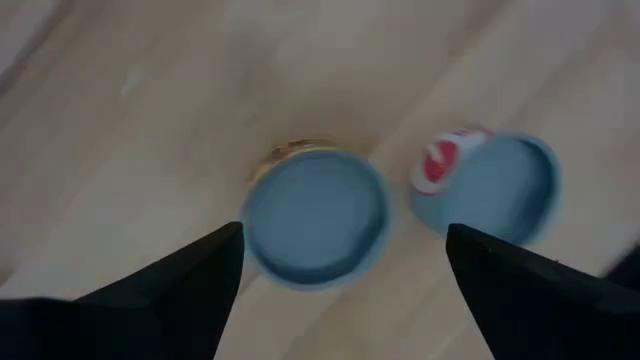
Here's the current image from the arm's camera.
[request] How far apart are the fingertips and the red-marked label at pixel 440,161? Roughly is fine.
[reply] I estimate 8 cm.
